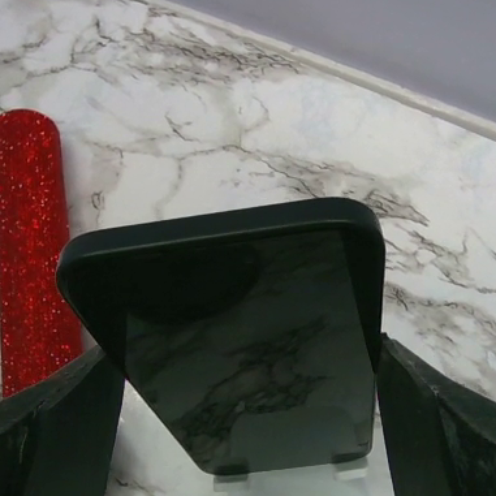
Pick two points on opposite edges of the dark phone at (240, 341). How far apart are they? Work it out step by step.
Actual span ≈ 6.8 cm
Edges: (112, 359), (379, 323)
Span in pixels = √((379 − 112)² + (359 − 323)²) = 269 px
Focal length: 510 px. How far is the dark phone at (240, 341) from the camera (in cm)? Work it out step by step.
Distance = focal length × actual span ÷ span in pixels = 510 × 6.8 ÷ 269 = 12.9 cm
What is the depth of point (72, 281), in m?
0.10
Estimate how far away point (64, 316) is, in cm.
26.6
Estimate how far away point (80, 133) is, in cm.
34.6
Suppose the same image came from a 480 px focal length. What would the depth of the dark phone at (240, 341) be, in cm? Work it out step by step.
Distance = focal length × actual span ÷ span in pixels = 480 × 6.8 ÷ 269 = 12.1 cm
